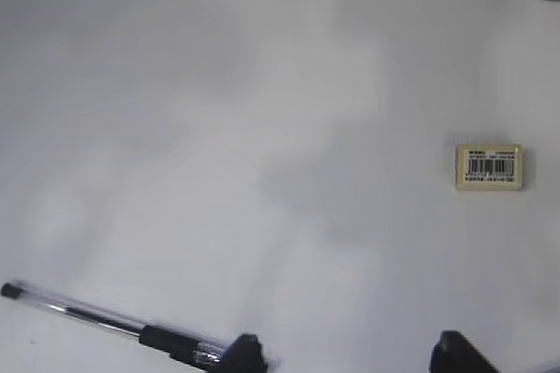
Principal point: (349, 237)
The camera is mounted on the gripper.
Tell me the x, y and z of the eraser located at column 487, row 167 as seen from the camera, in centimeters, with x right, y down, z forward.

(7.1, -3.5, 27.1)

